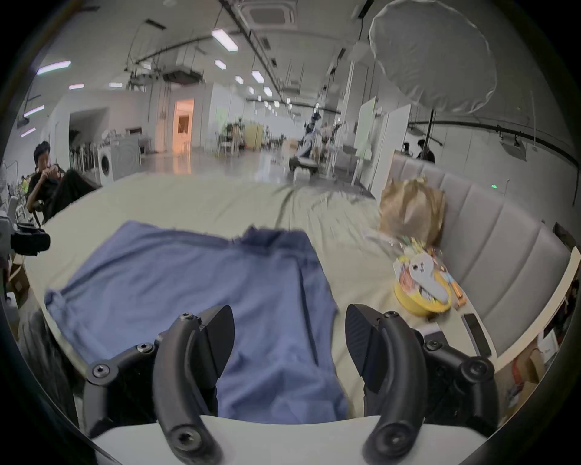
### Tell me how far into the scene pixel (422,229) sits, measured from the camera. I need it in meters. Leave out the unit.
0.512

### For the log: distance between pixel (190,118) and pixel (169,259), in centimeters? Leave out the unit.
766.7

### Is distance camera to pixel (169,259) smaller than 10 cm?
No

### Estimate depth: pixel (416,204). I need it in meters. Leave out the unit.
0.531

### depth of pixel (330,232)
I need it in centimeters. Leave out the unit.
59.0

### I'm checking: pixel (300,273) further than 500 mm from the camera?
No

